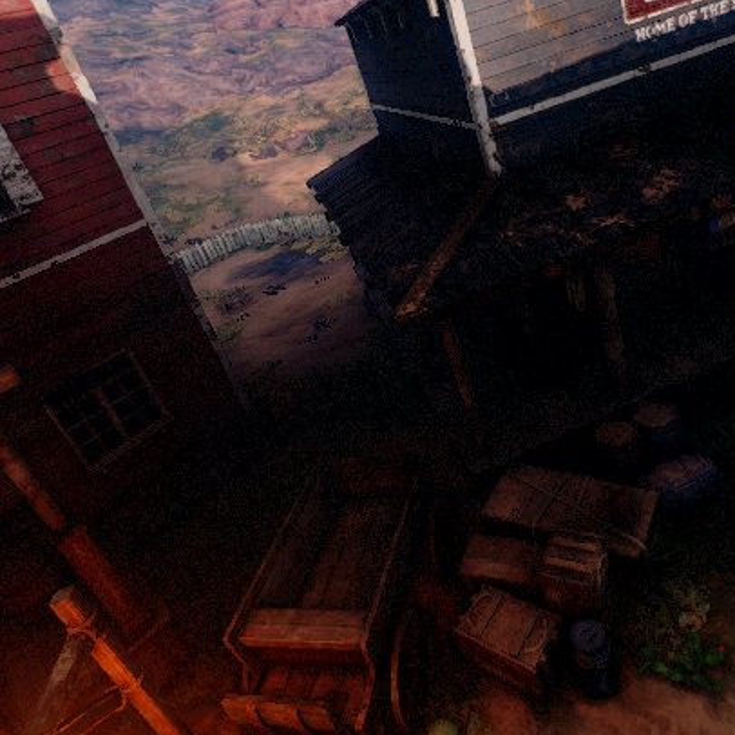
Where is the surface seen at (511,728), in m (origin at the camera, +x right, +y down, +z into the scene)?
(1.55, 3.71, 6.35)

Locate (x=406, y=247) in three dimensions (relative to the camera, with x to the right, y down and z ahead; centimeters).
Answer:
(59, -174, 806)

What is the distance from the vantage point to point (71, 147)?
878cm

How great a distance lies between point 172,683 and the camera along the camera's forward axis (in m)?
8.46

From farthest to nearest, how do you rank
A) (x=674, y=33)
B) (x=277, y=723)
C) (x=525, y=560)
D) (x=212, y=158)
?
(x=212, y=158) > (x=674, y=33) > (x=525, y=560) > (x=277, y=723)

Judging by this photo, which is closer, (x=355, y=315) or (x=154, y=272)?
(x=154, y=272)

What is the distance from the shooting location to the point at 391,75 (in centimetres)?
1153

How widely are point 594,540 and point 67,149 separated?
891cm

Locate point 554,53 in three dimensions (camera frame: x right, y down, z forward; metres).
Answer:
(2.69, -4.50, 7.57)

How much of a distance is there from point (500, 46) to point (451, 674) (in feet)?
26.3

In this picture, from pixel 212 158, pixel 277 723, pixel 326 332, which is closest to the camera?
pixel 277 723

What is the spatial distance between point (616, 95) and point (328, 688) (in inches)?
338

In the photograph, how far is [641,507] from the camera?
6.84 metres

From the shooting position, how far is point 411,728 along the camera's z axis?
6370 mm

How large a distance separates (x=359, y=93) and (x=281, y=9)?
17.7m

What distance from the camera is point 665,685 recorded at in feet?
19.8

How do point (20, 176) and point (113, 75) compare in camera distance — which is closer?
point (20, 176)

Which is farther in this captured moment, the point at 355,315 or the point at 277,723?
the point at 355,315

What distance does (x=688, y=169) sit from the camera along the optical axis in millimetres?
7067

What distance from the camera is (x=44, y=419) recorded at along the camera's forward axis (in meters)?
9.44

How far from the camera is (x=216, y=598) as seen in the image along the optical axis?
933cm

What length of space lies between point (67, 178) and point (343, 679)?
7.69m

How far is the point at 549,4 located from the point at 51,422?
9.50m
